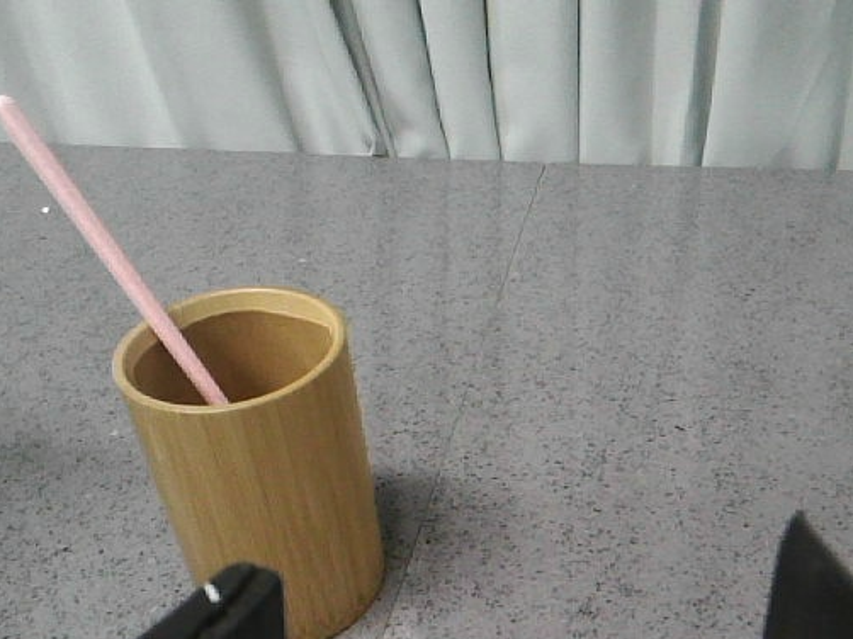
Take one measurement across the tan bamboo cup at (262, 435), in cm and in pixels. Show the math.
True size ~ 15.0 cm
Opposite edges: (208, 295), (339, 631)
Size in pixels = sqrt((339 - 208)**2 + (631 - 295)**2) = 361 px
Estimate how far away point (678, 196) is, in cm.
69.1
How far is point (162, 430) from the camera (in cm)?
28.9
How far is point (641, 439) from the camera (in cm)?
45.3
